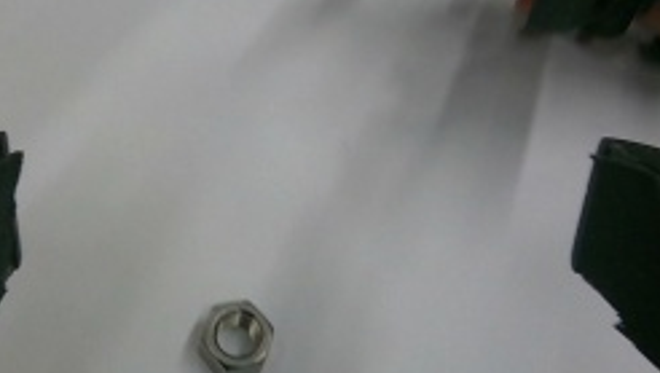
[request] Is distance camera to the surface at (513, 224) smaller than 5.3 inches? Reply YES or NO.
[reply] NO
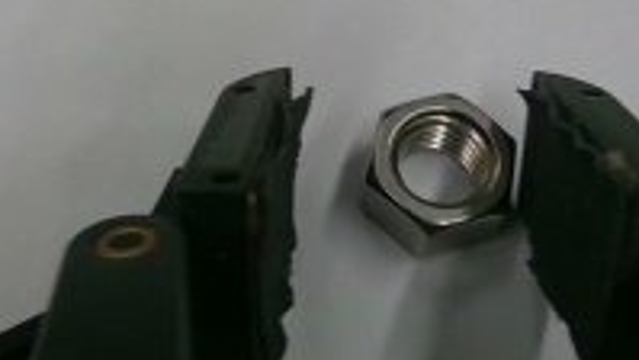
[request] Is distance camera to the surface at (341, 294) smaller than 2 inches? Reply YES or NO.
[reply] NO
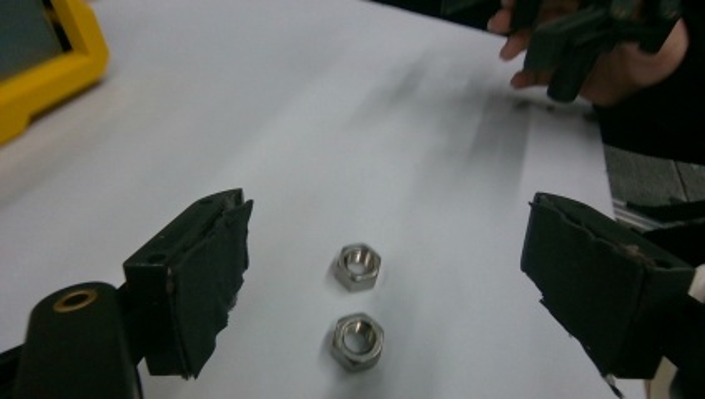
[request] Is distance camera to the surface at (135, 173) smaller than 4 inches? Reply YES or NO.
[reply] NO
